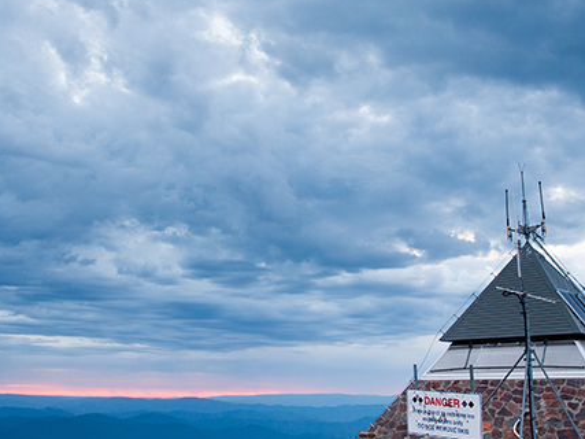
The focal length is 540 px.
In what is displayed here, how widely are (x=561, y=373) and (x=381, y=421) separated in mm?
8250

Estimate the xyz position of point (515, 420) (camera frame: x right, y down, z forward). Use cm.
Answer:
(862, 783, 1989)

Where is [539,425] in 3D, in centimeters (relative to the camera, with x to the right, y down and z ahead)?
(930, 786, 1942)

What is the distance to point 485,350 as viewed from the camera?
23242 mm

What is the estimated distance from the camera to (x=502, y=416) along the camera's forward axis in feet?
67.2

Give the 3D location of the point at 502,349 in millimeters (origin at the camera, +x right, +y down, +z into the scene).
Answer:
(9143, 5757, 22759)

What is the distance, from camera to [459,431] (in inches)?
540

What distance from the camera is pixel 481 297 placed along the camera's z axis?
26.3m

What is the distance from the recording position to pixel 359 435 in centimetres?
2374

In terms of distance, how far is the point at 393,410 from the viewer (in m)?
24.6

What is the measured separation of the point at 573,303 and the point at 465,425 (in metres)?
12.8

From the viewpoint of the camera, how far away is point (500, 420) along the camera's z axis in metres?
20.4

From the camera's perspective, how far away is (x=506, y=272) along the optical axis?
26.5 metres

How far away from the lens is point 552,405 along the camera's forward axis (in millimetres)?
19760
